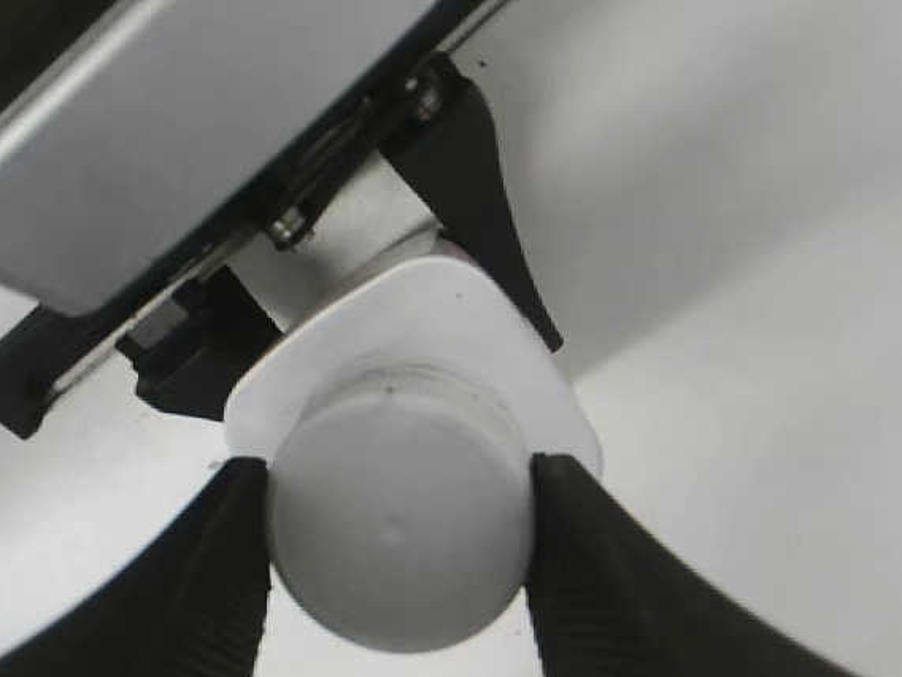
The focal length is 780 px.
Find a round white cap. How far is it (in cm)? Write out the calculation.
Pixel: (397, 515)
Edge pixels: (400, 366), (400, 650)
Apparent size = 650 - 366 = 284 px
Physical size ≈ 4.1 cm
Depth = focal length · physical size / apparent size = 780 · 4.1 / 284 = 11.3 cm
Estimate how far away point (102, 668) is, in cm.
6.9
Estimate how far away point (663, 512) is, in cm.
22.8
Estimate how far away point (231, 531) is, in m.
0.096
